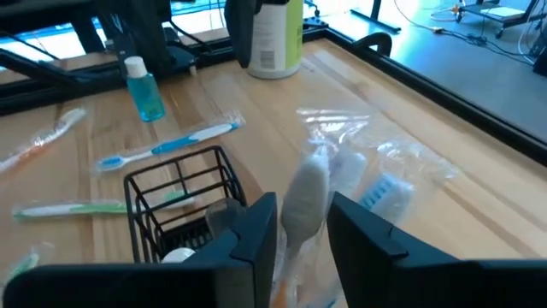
How far back from the lens is the spot at pixel x=510, y=160 in cm? Reply in plain English.
=> Looking through the camera, the spot at pixel x=510, y=160 is about 34.5cm away.
Which is at a greater distance from the camera, the spot at pixel x=172, y=105 or the spot at pixel x=237, y=159? Reply in plain English.
=> Comparing how far the spot at pixel x=172, y=105 and the spot at pixel x=237, y=159 are from the camera, the farther is the spot at pixel x=172, y=105.
30cm — is the spot at pixel x=314, y=44 closer than that to the camera?
=> No
depth from camera for the spot at pixel x=475, y=43
In cm, please. Reply in plain English.
=> The image puts the spot at pixel x=475, y=43 at a depth of 257.2cm.
Pick the nearer of the spot at pixel x=505, y=84 and the spot at pixel x=303, y=186. Reply in plain English.
=> Of the spot at pixel x=505, y=84 and the spot at pixel x=303, y=186, the lower depth value goes to the spot at pixel x=303, y=186.
